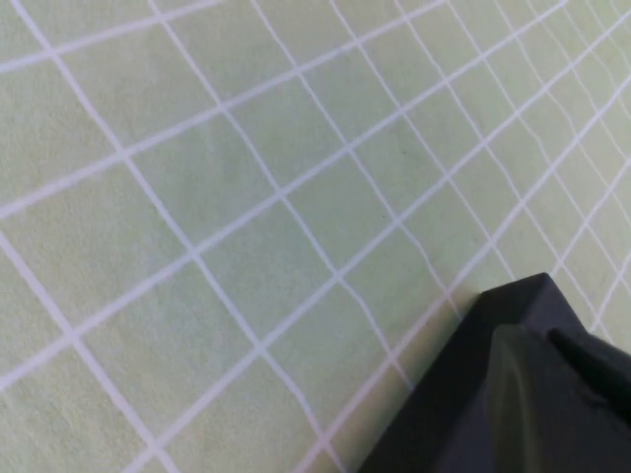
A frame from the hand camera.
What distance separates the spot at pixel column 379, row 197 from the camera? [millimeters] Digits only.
263
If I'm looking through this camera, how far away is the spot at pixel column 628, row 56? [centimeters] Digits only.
48.2
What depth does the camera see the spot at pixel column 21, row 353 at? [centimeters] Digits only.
16.1
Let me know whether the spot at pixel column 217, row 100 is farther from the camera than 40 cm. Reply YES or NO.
NO.
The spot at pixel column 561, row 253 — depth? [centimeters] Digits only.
33.4
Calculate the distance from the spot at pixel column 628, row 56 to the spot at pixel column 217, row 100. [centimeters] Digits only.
39.8
